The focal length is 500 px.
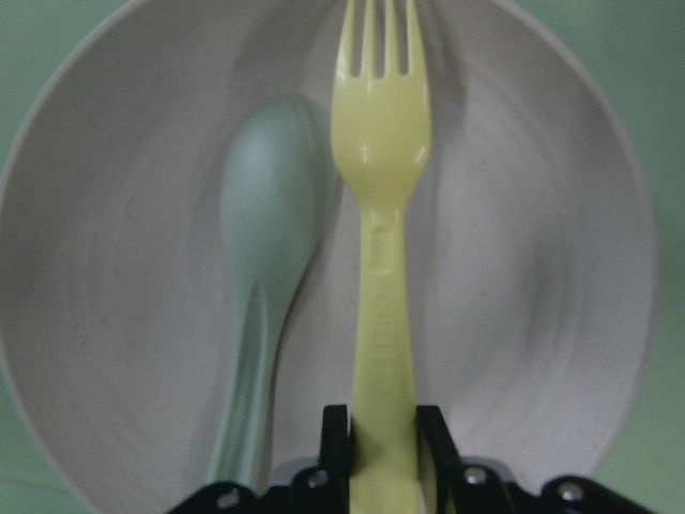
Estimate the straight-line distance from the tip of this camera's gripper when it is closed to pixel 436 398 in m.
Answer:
0.028

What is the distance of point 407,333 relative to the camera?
151mm

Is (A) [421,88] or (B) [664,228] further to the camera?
(B) [664,228]

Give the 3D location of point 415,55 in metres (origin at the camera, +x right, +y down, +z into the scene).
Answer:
(0.021, -0.060, 0.145)

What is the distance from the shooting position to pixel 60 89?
0.143 metres

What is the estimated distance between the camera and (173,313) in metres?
0.173

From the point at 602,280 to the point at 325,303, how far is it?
0.296 feet

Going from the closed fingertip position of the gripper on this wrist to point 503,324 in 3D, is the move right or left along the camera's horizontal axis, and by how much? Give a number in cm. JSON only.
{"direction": "right", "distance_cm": 4.3}

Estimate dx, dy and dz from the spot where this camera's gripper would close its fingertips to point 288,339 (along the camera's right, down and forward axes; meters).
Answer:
(-0.032, -0.029, 0.013)

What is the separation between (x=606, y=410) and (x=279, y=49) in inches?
6.00

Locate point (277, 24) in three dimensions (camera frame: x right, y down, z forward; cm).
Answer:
(-2.0, -7.2, 15.2)

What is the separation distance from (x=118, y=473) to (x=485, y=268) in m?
0.143

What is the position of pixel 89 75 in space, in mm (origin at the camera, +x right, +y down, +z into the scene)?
(-74, -53, 144)

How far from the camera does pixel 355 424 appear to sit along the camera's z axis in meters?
0.148

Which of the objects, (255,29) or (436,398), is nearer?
(255,29)

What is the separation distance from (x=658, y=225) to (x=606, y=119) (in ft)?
0.180

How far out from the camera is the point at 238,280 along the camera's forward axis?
0.530 ft

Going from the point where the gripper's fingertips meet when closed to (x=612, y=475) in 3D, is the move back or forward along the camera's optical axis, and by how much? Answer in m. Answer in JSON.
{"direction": "forward", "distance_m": 0.022}

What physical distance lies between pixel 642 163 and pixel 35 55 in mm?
206

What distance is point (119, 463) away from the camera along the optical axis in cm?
17.0

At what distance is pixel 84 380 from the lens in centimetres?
17.2

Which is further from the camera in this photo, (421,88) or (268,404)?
(268,404)

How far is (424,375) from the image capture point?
0.576 feet

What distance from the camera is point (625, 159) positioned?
139 mm

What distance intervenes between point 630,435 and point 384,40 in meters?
0.162
